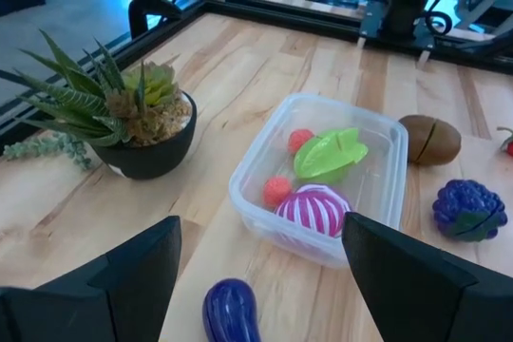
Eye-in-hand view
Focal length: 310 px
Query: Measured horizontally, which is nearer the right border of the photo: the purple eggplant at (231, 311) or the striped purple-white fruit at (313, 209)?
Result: the striped purple-white fruit
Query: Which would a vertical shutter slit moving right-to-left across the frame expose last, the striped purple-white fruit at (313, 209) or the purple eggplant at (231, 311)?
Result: the purple eggplant
